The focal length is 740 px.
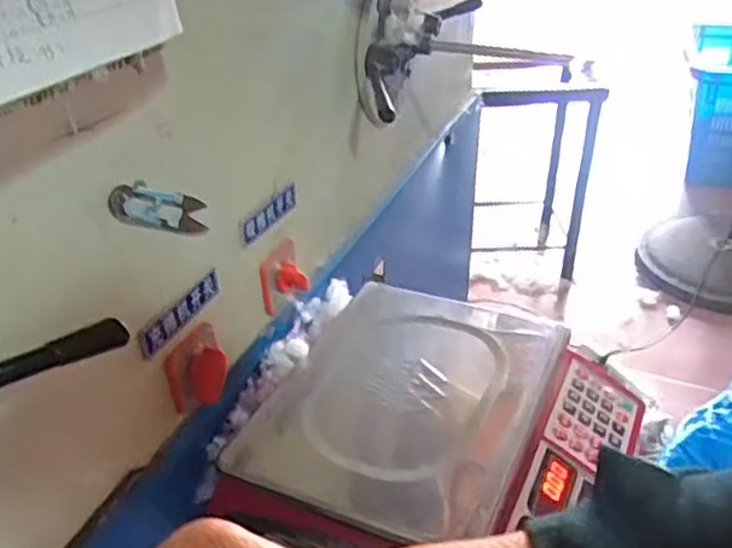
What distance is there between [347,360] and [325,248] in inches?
6.34

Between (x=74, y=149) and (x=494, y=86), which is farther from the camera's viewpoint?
(x=494, y=86)

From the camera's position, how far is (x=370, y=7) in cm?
80.0

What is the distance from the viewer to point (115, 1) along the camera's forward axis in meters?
0.390

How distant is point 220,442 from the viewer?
2.087 ft

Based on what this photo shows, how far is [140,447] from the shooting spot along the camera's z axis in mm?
583

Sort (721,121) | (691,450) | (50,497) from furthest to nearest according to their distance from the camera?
(721,121) → (691,450) → (50,497)

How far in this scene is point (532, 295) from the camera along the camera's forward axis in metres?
1.728

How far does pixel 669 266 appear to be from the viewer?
174.6 centimetres

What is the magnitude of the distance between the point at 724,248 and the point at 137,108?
5.312 feet

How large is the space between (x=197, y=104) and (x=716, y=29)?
6.930ft

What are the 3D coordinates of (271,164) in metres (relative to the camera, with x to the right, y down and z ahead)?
(-0.091, -0.105, 0.711)

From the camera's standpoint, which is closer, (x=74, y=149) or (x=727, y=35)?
(x=74, y=149)

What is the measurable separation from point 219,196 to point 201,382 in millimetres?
158

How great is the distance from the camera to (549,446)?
0.651m

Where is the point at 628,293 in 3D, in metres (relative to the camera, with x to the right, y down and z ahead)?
(0.602, 0.046, 1.689)

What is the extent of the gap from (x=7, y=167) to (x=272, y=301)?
1.119 ft

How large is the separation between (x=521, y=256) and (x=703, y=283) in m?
0.417

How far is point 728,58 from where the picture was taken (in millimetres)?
2347

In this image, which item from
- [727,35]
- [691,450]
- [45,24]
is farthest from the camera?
[727,35]

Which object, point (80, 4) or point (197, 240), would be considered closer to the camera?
point (80, 4)

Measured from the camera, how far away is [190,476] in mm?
623

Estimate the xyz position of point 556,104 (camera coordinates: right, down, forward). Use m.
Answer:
(0.400, -0.357, 1.550)
